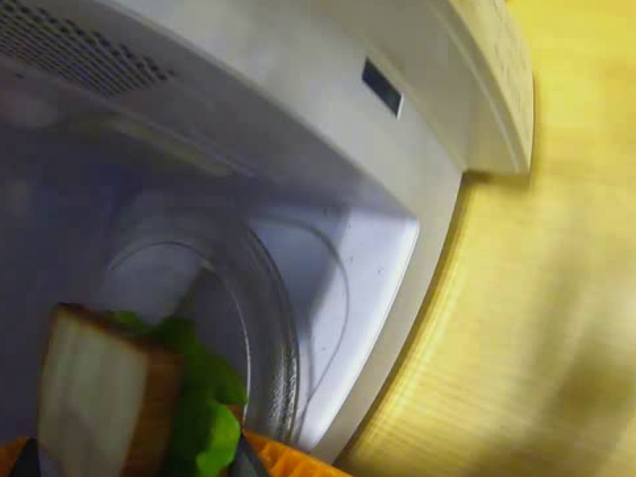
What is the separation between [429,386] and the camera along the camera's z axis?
0.179 m

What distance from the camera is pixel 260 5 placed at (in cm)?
8.4

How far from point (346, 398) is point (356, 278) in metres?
0.053

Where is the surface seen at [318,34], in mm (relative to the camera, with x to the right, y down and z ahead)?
(6, -58, 99)

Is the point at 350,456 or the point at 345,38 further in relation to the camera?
the point at 350,456

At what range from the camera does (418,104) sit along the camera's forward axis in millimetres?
139

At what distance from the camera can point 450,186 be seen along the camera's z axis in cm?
17.7

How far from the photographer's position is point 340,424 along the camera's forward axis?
0.524ft

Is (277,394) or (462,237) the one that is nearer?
(277,394)

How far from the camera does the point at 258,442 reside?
0.444ft

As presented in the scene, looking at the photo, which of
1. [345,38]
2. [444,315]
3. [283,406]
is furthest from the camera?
[444,315]

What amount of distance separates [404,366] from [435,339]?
20mm

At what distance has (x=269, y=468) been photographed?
4.53 inches

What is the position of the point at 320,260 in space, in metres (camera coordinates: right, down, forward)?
(0.001, 0.010, 0.178)

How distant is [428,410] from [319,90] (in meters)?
0.153

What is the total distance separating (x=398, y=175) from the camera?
14.4 centimetres

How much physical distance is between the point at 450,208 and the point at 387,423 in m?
0.110

